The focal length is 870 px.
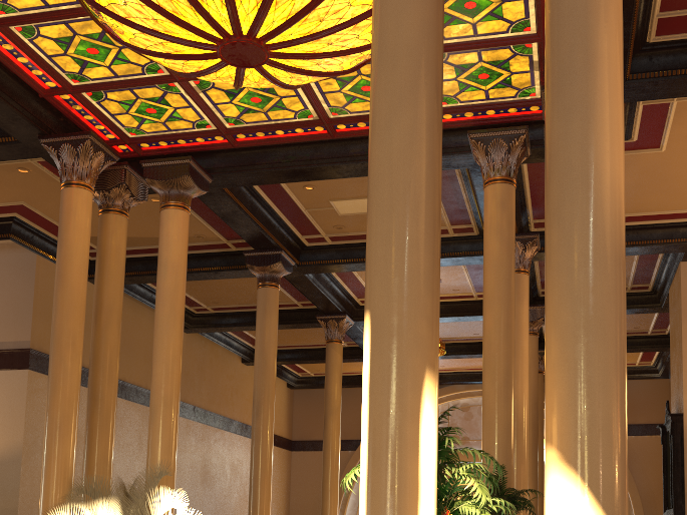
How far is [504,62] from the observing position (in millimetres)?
9308

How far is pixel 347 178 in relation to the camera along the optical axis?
12.2 metres

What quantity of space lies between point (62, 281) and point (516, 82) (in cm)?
538

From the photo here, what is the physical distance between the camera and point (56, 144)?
412 inches

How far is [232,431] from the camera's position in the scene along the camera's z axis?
71.8 feet

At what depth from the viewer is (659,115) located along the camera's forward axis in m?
10.3

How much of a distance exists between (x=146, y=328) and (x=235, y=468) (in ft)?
18.7

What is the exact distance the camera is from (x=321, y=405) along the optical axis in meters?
26.7

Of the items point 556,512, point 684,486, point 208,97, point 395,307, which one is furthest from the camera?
point 684,486

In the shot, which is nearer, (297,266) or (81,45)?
(81,45)

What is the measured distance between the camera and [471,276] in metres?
16.2

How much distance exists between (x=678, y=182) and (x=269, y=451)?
7020 mm

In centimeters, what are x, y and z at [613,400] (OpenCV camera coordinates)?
(114, 59, 359)

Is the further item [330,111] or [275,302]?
[275,302]

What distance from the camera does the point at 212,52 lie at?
26.9 ft

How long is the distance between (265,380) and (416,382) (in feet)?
32.9

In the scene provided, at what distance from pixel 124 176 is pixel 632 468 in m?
18.0

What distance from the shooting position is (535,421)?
16.3 metres

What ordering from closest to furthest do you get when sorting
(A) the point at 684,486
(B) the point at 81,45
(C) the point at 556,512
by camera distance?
(C) the point at 556,512 < (B) the point at 81,45 < (A) the point at 684,486

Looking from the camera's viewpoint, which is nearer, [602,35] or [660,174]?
[602,35]

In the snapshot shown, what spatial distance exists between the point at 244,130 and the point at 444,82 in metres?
2.52

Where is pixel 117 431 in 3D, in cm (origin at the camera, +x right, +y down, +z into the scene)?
(-426, 329, 1647)

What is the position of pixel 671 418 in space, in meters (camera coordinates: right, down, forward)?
(5.26, 2.52, 13.50)
